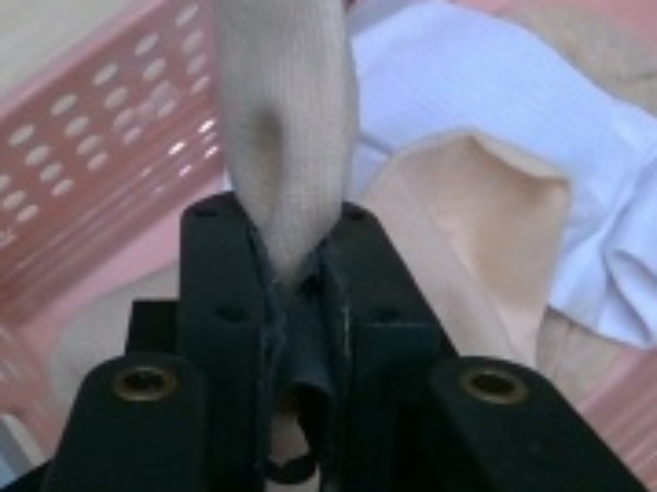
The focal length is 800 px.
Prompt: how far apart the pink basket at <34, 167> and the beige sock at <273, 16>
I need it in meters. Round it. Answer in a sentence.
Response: The distance separating the pink basket at <34, 167> and the beige sock at <273, 16> is roughly 0.16 m.

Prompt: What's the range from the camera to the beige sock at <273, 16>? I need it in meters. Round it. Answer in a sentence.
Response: From the lens, the beige sock at <273, 16> is about 0.10 m away.

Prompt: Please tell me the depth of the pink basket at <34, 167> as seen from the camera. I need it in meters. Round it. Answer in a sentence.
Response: From where the picture was taken, the pink basket at <34, 167> is about 0.24 m away.

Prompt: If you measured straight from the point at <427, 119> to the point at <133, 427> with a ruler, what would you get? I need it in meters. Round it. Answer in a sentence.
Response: A straight line from the point at <427, 119> to the point at <133, 427> would be 0.22 m long.

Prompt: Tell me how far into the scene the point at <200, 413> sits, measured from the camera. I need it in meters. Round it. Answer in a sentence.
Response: The point at <200, 413> lies at roughly 0.07 m from the camera.

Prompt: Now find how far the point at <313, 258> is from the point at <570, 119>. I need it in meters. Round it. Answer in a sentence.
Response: The Euclidean distance from the point at <570, 119> to the point at <313, 258> measures 0.19 m.

